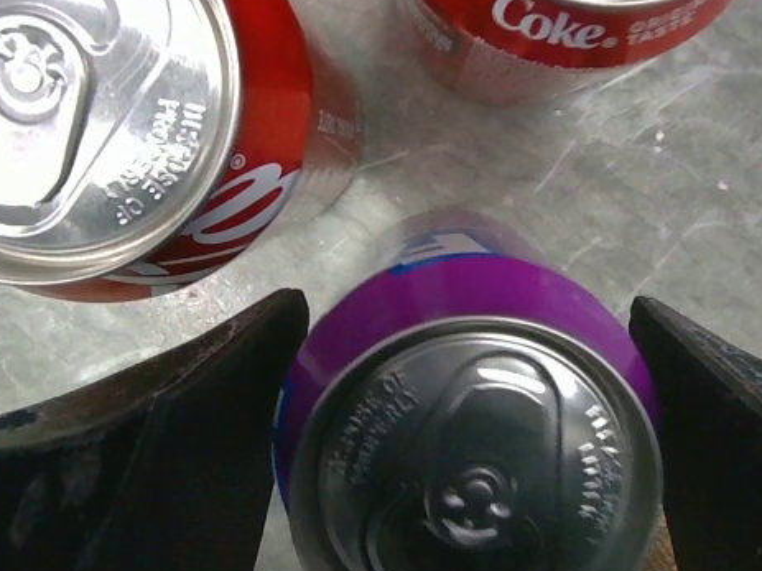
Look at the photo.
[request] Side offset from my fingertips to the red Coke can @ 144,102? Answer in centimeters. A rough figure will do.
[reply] 4 centimeters to the left
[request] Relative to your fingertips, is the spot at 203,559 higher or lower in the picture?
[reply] lower
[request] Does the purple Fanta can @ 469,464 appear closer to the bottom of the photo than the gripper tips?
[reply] yes
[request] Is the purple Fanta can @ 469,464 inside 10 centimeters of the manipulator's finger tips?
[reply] yes
